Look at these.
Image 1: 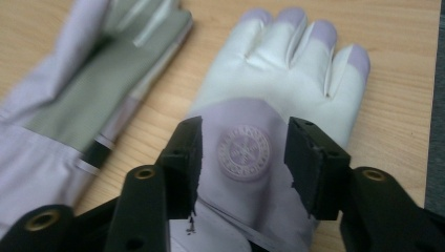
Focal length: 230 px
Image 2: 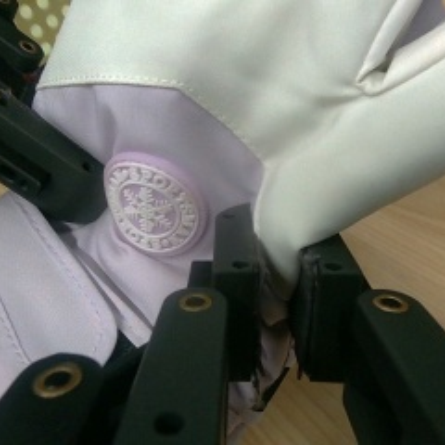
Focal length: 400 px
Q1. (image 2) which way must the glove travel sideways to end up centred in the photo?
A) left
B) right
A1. A

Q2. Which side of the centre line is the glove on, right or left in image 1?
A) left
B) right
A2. A

